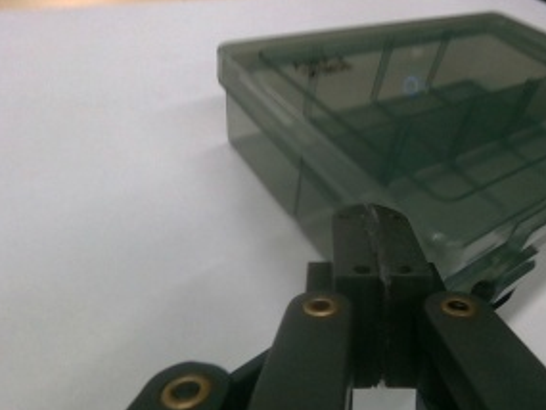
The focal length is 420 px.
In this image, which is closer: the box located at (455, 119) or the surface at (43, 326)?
the surface at (43, 326)
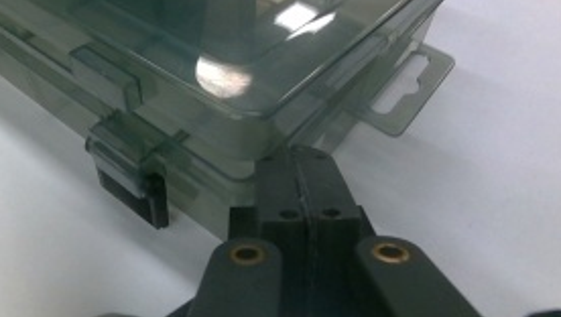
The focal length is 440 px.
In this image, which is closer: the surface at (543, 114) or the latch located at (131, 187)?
the latch located at (131, 187)
